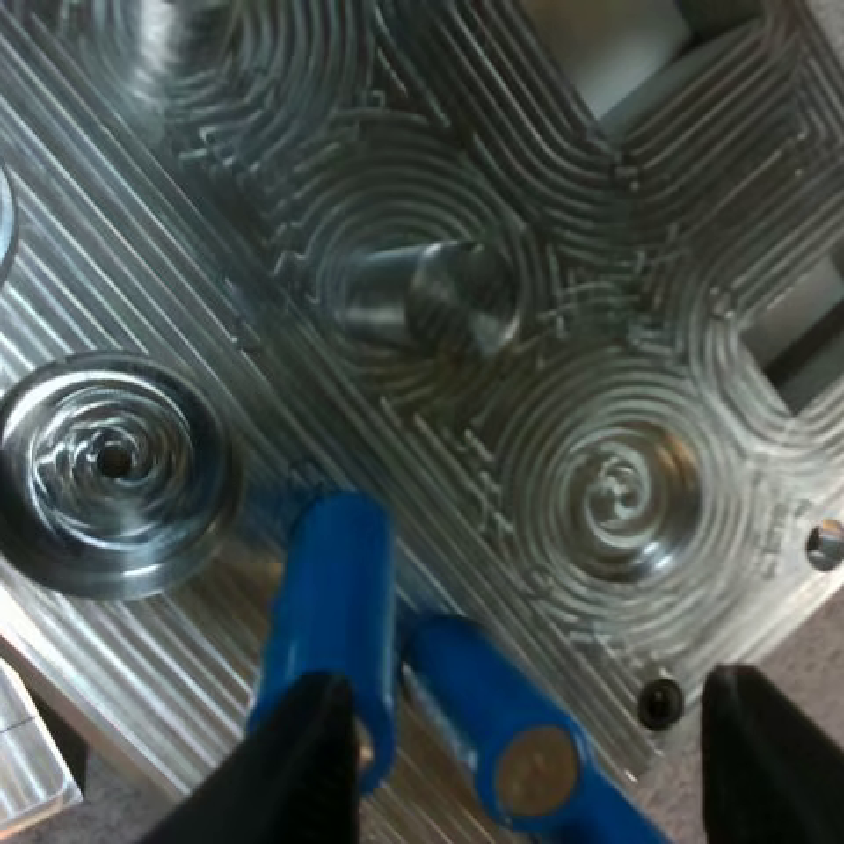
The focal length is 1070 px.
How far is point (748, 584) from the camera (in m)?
0.213
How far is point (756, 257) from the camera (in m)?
0.202
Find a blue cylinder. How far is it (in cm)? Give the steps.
Position in the image: (334, 605)
Edge pixels: (268, 643), (392, 643)
Size in the image = 392 - 268 = 124 px
Real size ≈ 1.8 cm
Distance from the camera = focal length * real size / size in the image = 1070 * 1.8 / 124 = 15.5 cm
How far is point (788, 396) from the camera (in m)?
0.213
